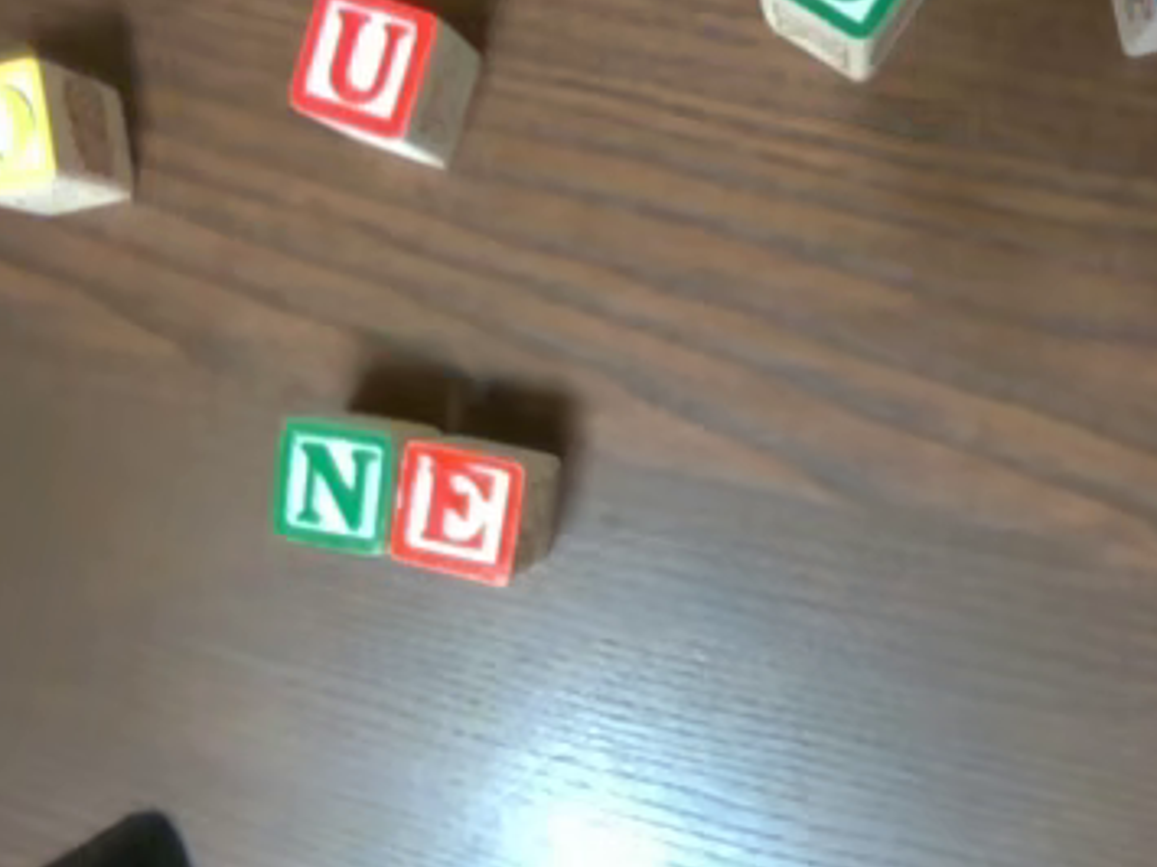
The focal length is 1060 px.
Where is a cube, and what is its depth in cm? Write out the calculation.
Position in the image: (389, 70)
Endpoints: (304, 44), (466, 103)
Apparent size = √((466 - 304)² + (103 - 44)²) = 172 px
True size ≈ 3.9 cm
Distance from the camera = focal length · true size / apparent size = 1060 · 3.9 / 172 = 24.0 cm
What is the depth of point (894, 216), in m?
0.256
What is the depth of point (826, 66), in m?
0.255
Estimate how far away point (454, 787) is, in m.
0.288
